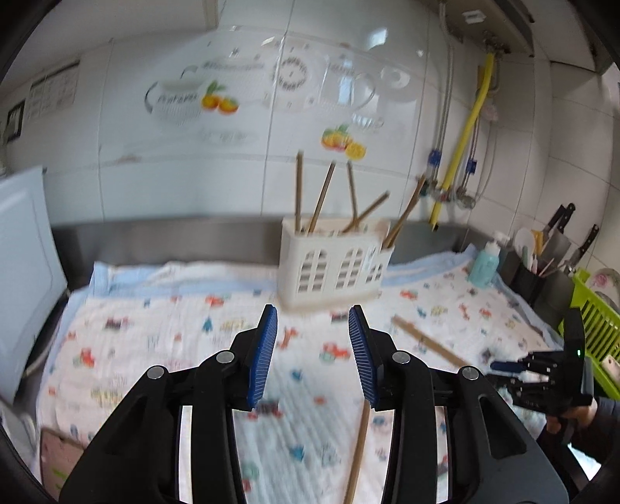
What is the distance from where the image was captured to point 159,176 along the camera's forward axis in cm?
34.4

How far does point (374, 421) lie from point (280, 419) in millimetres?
109

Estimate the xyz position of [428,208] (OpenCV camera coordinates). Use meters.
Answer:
(0.313, -0.113, 0.585)

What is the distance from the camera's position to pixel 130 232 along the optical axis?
13.54 inches

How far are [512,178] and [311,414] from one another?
0.757 meters

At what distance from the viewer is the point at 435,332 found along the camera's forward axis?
0.368m

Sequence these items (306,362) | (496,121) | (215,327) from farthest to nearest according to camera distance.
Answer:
(496,121) > (215,327) > (306,362)

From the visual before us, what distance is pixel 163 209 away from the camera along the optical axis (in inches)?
14.71

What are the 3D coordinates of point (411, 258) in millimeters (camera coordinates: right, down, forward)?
(269, 22, 611)

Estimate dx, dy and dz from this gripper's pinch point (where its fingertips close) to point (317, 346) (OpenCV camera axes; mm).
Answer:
(7, 101, 193)

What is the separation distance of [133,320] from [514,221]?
0.921 metres

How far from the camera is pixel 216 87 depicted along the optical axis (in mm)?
307

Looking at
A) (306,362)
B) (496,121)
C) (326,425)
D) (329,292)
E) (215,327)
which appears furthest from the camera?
(496,121)

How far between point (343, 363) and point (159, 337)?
0.867 feet

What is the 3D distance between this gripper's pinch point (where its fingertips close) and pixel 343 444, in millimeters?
185

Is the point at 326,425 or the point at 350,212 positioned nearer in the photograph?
the point at 326,425

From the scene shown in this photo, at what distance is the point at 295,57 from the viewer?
1.057 ft

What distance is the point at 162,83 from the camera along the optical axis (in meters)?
0.267

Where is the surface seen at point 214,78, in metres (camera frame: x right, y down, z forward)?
(-0.164, -0.289, 0.298)

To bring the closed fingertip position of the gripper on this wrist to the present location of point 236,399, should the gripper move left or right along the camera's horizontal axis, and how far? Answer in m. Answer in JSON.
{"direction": "left", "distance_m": 0.023}

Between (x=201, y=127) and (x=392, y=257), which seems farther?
(x=392, y=257)

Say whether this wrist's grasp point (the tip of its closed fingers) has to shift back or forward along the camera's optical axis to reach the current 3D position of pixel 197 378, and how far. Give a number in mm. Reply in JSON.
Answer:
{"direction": "back", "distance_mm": 68}

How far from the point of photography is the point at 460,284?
1.756 feet

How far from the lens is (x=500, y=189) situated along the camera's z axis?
0.542 m

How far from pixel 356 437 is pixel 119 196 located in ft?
1.715

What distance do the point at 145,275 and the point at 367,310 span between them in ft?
1.360
